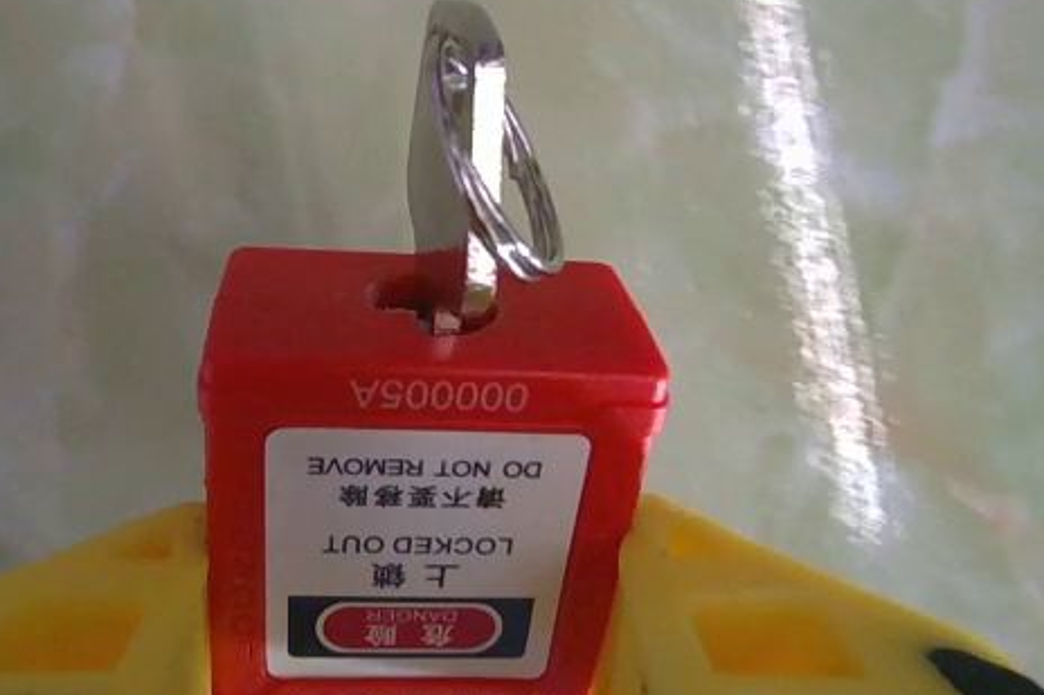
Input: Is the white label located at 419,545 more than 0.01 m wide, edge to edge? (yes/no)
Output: Yes
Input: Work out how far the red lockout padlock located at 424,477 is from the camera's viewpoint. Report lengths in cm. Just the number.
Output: 7
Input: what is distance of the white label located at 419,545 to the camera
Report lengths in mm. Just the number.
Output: 77
